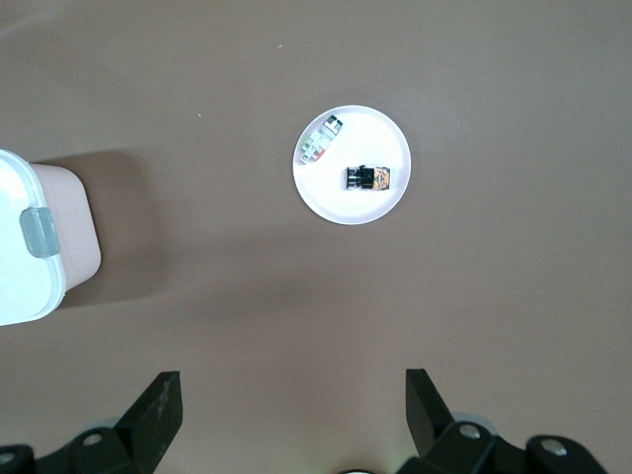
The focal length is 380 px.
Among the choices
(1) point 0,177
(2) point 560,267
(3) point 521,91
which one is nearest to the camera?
(1) point 0,177

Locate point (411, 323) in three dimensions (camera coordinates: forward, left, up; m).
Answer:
(0.655, -0.159, -0.145)

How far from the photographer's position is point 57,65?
0.612 metres

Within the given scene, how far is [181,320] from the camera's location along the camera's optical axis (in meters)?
0.678

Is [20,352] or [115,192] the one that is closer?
[115,192]

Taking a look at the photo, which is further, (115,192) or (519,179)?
(115,192)

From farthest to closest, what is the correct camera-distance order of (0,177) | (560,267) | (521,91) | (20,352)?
(20,352)
(560,267)
(521,91)
(0,177)

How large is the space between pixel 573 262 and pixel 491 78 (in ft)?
1.066

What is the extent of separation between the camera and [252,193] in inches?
24.84

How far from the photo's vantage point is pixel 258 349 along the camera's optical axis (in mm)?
680

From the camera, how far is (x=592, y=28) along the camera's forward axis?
0.560m

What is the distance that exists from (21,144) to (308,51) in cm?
50.5

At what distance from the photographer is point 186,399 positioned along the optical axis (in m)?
0.706

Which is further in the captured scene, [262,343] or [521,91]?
[262,343]

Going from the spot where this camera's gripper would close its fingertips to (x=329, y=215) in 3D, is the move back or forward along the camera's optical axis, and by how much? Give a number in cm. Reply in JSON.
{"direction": "forward", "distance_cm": 45.5}

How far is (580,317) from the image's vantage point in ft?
2.089

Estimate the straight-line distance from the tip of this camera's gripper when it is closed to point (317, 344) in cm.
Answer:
52.3

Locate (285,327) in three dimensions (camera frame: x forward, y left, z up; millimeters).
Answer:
(669, 57, -155)

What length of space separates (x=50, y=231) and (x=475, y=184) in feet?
2.039

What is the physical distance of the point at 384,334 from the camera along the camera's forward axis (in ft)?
2.170

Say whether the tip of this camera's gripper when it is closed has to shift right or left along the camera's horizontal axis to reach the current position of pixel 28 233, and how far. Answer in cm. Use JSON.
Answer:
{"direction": "left", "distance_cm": 37.2}

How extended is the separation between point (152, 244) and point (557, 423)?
30.66 inches

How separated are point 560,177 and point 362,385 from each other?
0.477 meters

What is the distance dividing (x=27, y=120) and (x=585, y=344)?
1.011 meters

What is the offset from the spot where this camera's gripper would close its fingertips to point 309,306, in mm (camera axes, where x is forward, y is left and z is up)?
(496, 4, -57)

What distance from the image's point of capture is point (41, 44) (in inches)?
23.91

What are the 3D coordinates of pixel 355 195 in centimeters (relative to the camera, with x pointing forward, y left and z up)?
(62.0, -5.9, 7.1)
